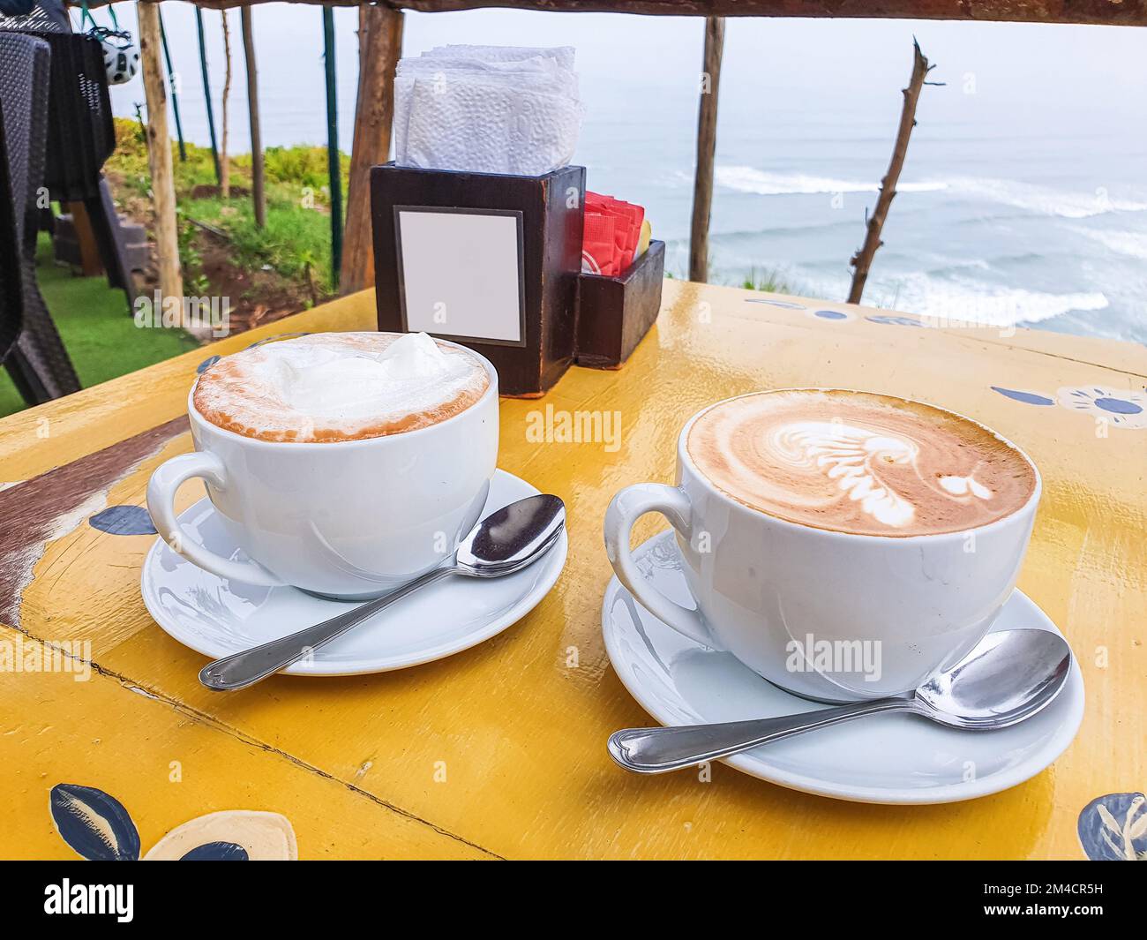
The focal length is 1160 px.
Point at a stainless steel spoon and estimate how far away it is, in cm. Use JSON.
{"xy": [941, 699], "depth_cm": 35.1}
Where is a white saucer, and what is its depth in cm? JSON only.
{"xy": [838, 748], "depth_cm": 33.5}
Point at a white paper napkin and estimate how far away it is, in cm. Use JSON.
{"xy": [486, 110], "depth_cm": 58.4}
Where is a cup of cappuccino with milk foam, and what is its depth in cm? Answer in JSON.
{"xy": [835, 537], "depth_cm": 32.3}
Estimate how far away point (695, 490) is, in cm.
35.3
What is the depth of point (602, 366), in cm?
67.8
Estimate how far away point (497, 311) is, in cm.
61.1
